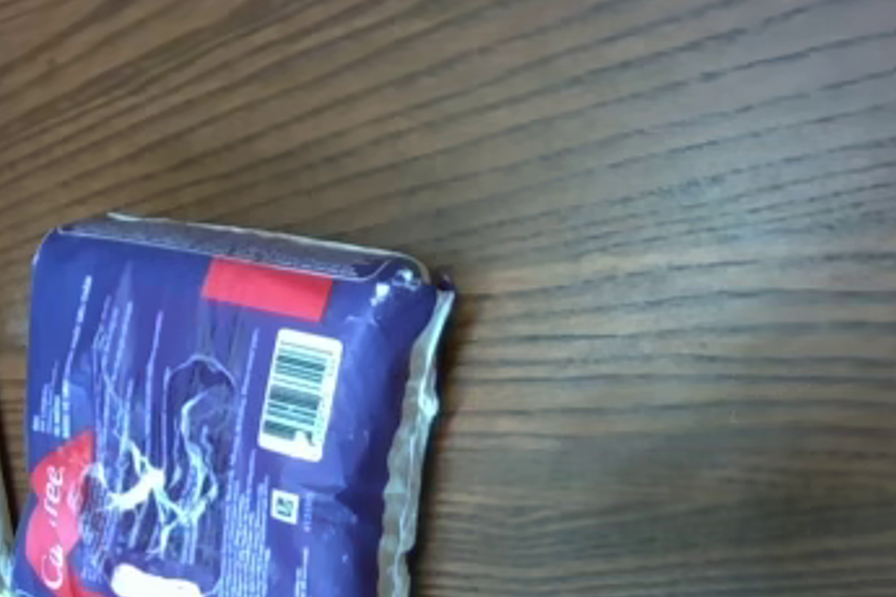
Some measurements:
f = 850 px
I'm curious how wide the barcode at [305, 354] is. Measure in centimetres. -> 1.7 centimetres
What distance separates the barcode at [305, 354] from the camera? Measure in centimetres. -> 22.5 centimetres
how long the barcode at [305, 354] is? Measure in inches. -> 1.3 inches
